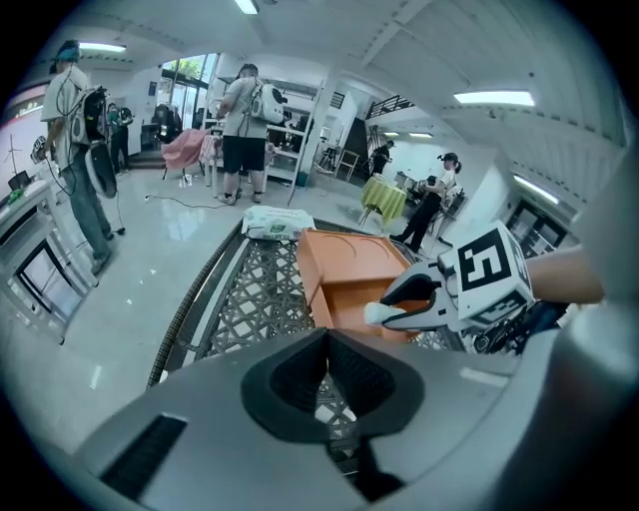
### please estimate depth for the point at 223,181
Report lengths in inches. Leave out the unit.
83.2

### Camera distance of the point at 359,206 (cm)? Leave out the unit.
300.4

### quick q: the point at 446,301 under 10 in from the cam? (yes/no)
Yes

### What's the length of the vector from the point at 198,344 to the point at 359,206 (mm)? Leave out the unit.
3215

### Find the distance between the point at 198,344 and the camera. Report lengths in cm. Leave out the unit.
16.0

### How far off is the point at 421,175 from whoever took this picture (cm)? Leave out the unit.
379.0

